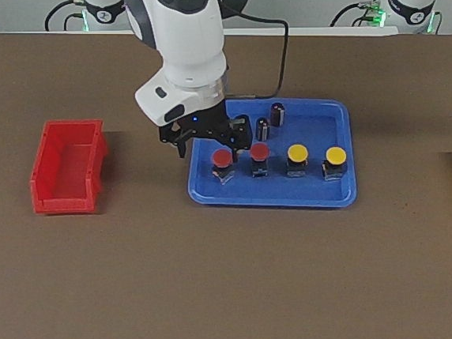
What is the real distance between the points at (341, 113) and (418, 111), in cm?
18.1
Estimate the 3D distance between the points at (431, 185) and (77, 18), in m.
1.022
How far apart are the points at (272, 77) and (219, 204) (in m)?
0.361
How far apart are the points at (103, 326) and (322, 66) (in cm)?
74.0
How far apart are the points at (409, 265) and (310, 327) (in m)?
0.221
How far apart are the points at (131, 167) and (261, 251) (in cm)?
32.6
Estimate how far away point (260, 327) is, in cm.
83.4
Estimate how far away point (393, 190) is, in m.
0.994
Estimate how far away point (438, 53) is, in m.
1.212
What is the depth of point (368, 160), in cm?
103.4
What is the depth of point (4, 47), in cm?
120.6
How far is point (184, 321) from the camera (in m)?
0.838
